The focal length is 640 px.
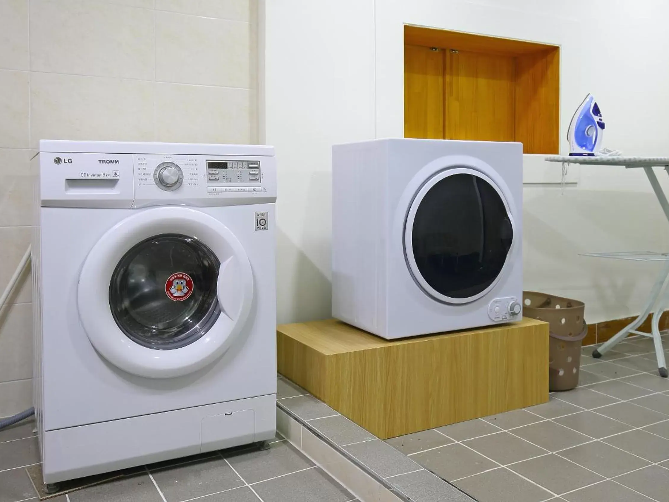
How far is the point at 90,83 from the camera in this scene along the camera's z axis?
7.50ft

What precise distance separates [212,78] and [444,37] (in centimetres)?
115

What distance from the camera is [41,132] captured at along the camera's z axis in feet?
7.30

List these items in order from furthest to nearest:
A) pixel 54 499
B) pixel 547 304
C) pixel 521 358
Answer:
pixel 547 304, pixel 521 358, pixel 54 499

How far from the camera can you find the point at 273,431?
1919mm

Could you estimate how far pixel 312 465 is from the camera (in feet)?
6.00

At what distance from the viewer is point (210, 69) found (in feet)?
8.14

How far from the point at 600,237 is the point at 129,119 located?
2426mm

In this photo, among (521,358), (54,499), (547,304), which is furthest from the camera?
(547,304)

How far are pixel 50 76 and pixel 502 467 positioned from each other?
1956mm

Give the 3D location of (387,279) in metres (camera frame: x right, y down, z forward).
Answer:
(0.18, 0.10, 2.10)

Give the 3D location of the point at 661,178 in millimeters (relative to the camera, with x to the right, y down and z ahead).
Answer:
(1852, -410, 3576)

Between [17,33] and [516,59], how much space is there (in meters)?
2.42

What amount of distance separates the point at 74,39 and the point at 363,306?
138cm

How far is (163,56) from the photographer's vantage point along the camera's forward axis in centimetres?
239

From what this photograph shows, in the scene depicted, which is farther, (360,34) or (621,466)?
(360,34)

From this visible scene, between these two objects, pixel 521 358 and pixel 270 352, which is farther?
pixel 521 358

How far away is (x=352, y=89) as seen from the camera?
2.65 meters

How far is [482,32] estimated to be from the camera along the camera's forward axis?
2972mm

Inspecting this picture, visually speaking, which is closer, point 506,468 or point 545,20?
point 506,468

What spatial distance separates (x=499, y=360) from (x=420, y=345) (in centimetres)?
34

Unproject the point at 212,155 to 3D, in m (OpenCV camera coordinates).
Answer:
(-0.34, -0.27, 1.80)

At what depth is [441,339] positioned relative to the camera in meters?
2.16
